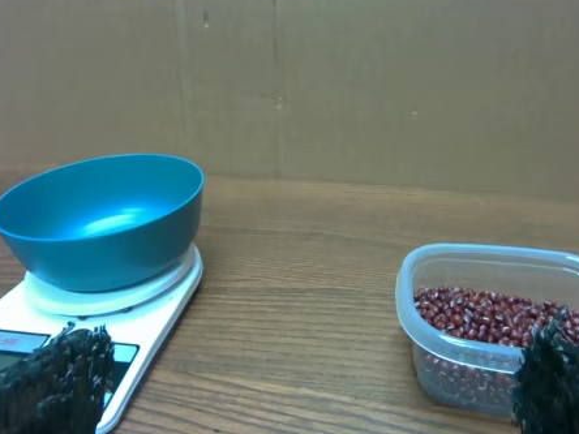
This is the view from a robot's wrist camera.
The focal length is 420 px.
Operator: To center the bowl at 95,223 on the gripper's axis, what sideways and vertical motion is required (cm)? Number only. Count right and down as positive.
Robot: [-22.7, 12.8]
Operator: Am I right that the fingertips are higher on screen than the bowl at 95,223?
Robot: no
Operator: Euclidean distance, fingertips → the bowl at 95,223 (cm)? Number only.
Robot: 39.8
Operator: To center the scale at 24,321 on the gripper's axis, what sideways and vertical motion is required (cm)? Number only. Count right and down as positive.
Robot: [-23.4, 15.5]
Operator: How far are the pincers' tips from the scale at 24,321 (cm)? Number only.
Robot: 33.7
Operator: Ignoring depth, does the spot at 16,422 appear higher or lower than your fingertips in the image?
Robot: lower
